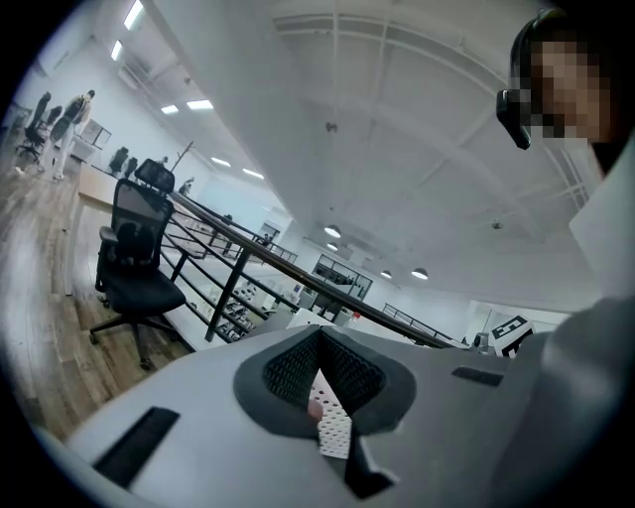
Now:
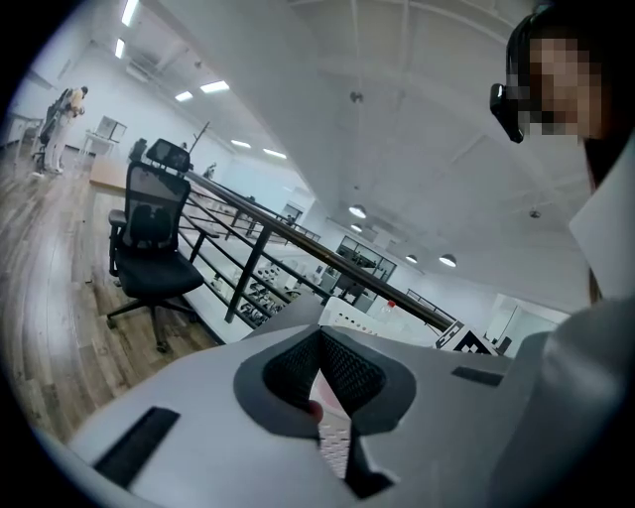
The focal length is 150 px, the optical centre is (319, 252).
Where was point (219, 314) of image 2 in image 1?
[199, 333]
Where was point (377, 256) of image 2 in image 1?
[353, 273]
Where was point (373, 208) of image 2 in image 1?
[347, 228]
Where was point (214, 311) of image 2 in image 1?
[194, 330]
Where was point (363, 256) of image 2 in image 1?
[340, 273]
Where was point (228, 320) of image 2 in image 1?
[209, 339]
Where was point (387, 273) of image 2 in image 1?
[364, 289]
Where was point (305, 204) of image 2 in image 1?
[282, 224]
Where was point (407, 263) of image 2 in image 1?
[382, 278]
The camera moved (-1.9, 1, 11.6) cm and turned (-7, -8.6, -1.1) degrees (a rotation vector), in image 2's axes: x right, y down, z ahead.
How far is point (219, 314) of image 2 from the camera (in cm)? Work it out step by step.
Match in image 1: (199, 333)
Lens distortion: too large to triangulate
Depth ≈ 111.0 cm
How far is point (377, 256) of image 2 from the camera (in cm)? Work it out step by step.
Match in image 1: (353, 273)
Lens distortion: small
Without the rotation = (353, 273) rotated by (7, 8.6, 1.1) degrees = (377, 256)
Disparity in x = 377 - 377 = 0 px, too small to triangulate
Depth ≈ 732.0 cm
